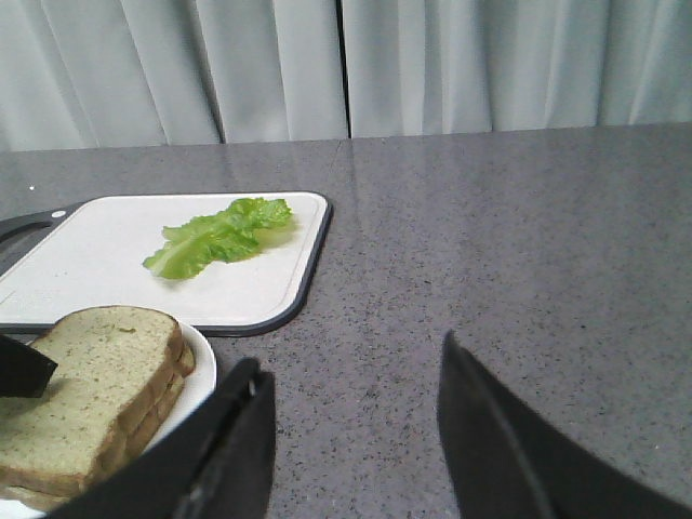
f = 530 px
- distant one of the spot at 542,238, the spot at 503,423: The spot at 542,238.
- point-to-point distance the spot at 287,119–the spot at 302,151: 0.071m.
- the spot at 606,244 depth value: 0.486m.
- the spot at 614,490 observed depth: 0.064m.
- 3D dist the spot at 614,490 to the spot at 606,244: 0.471m.
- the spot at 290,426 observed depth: 0.346m.
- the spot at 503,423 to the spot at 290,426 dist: 0.285m.
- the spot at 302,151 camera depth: 0.752m.
